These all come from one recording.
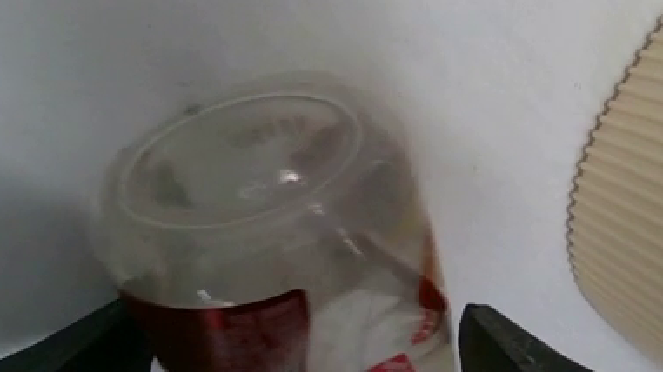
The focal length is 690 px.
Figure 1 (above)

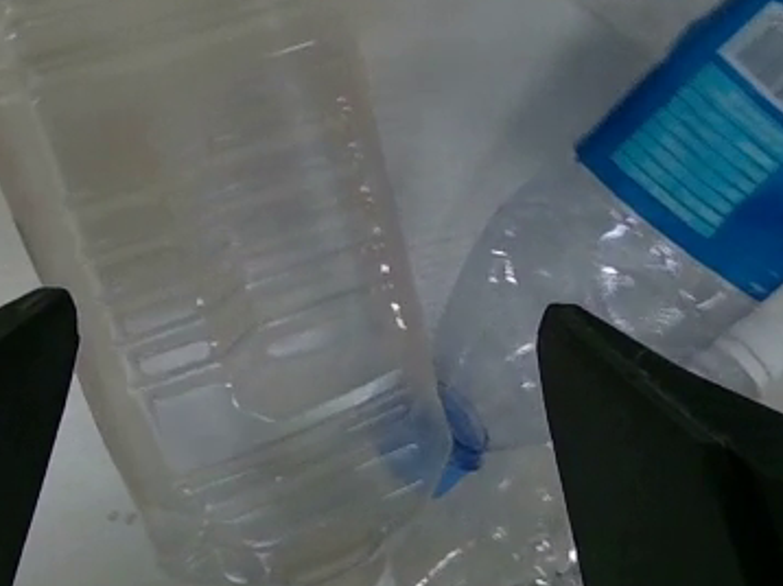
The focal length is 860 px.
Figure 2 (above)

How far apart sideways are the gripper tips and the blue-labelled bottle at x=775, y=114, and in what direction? 108 millimetres to the right.
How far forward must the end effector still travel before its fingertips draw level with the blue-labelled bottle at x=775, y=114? Approx. 65 millimetres.
